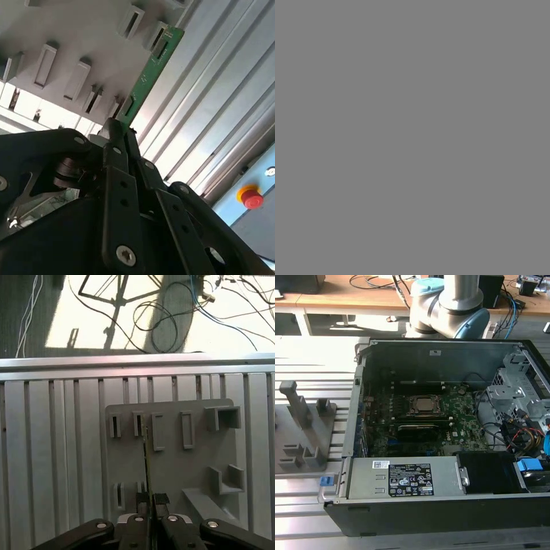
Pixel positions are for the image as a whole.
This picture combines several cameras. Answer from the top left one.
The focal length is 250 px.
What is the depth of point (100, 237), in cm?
7.0
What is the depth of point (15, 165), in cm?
8.4
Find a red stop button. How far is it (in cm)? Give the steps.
Position in the image: (250, 198)
Opposite edges: (244, 185), (254, 208)
Apparent size = √((254 - 244)² + (208 - 185)²) = 25 px
True size ≈ 3.7 cm
Distance = focal length · true size / apparent size = 250 · 3.7 / 25 = 37.0 cm
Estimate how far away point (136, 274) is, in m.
0.062
